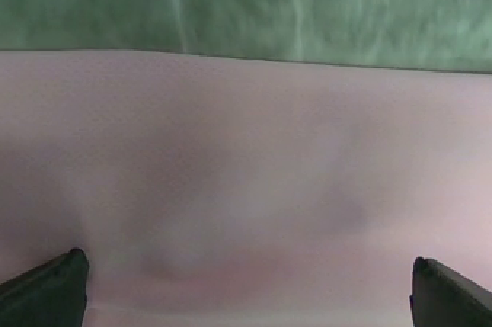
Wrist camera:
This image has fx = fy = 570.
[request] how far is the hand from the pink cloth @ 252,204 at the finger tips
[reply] Something like 0.9 inches.
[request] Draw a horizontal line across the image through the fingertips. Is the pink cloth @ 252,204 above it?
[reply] Yes.
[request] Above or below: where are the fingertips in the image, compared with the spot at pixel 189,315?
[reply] The fingertips appear above the spot at pixel 189,315 in the image.
